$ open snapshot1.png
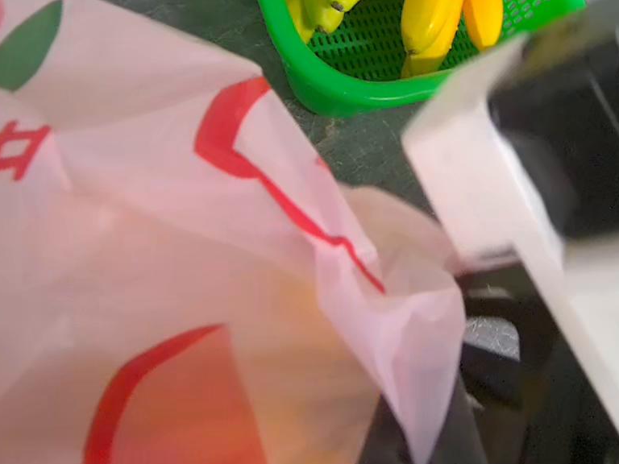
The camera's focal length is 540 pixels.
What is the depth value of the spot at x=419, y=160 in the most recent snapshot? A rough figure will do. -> 9 cm.
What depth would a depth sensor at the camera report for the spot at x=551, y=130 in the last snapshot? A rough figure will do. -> 7 cm.
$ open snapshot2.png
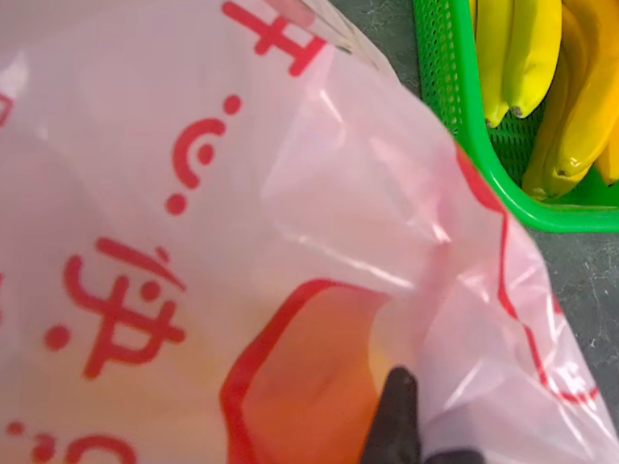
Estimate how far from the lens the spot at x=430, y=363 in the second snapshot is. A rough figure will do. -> 10 cm.
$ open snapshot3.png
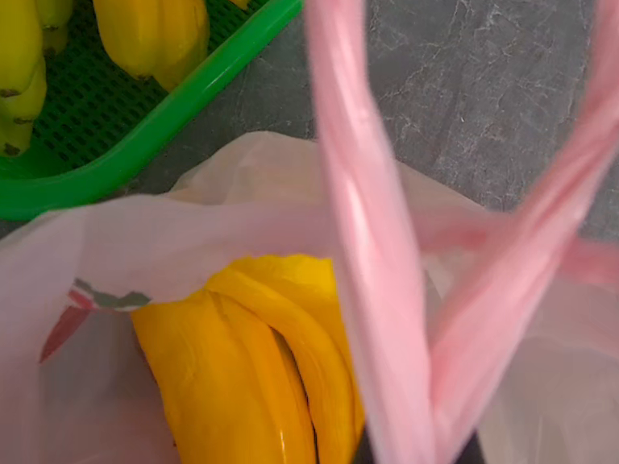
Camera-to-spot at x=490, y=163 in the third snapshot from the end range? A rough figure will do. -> 8 cm.
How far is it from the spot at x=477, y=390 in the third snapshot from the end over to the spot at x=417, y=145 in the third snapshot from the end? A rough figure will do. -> 9 cm.
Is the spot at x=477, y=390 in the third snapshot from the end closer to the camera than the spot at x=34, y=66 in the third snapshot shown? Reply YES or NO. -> YES.
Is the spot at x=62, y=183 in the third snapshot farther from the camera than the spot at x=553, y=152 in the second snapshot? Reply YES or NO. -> NO.
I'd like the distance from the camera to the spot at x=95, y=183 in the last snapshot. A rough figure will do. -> 28 cm.
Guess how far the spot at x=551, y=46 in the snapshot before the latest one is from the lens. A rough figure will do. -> 34 cm.
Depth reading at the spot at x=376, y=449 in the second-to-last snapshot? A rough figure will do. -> 8 cm.
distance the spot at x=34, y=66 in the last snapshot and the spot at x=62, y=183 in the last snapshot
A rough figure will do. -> 7 cm.
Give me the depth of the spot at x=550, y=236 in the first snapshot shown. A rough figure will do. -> 8 cm.
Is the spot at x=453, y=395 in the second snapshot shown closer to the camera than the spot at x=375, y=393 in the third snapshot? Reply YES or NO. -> NO.
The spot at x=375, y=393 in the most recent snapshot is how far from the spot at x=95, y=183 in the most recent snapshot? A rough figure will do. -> 24 cm.
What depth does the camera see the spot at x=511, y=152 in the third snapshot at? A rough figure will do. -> 40 cm.
